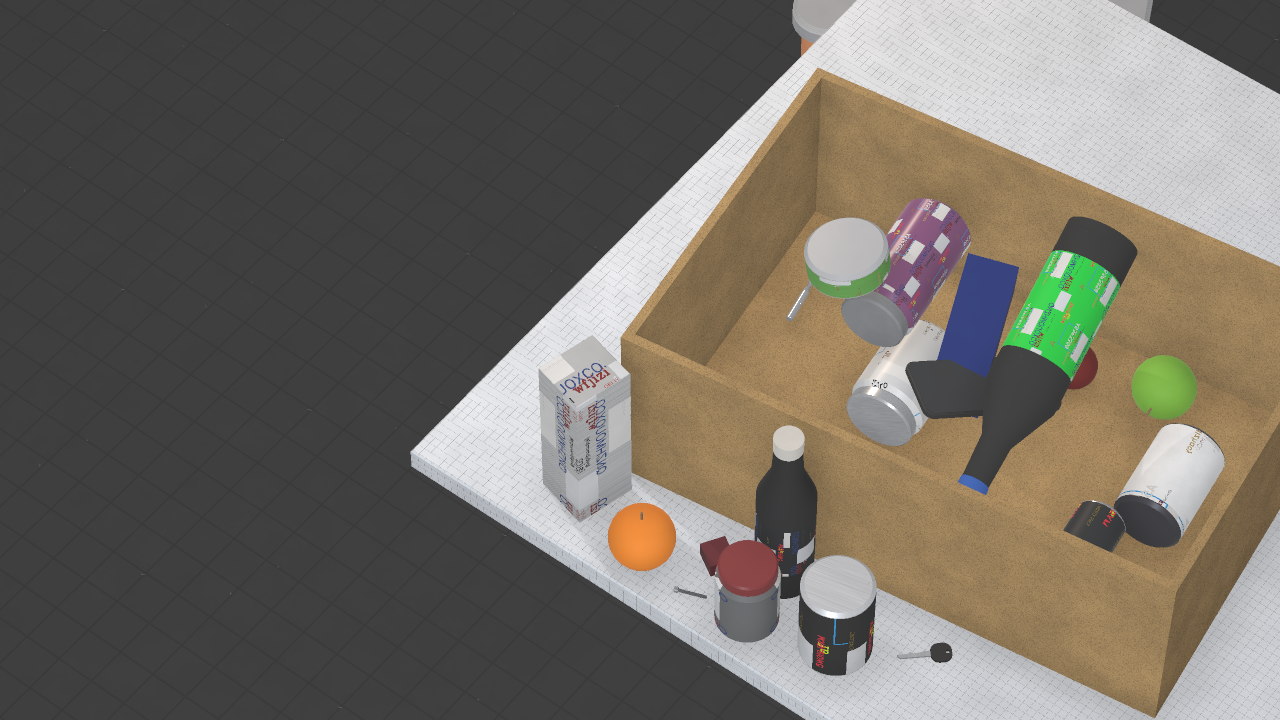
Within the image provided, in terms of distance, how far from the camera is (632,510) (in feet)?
14.059

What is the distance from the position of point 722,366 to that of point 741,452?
0.229m

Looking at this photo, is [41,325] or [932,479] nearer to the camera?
[932,479]

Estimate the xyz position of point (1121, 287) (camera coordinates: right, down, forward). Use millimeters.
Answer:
(491, -74, 4404)

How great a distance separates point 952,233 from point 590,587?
117.7 cm

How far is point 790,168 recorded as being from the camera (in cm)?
444.5

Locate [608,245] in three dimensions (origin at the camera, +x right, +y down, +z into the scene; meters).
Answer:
(-0.042, -0.153, 5.761)

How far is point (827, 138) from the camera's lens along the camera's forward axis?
176.48 inches

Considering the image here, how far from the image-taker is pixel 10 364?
5.646 metres

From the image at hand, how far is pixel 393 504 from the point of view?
5509 mm

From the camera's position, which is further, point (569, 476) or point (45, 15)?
point (45, 15)

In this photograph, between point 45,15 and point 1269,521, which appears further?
point 45,15

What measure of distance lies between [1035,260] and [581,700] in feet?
3.715

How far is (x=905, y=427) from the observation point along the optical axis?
435.2 cm

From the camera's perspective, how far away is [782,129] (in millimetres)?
4372

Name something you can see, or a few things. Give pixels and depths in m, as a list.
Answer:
- key (934, 653): 4.250 m
- can (836, 615): 4.152 m

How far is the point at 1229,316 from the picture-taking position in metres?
4.346

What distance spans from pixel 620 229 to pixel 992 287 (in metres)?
1.516
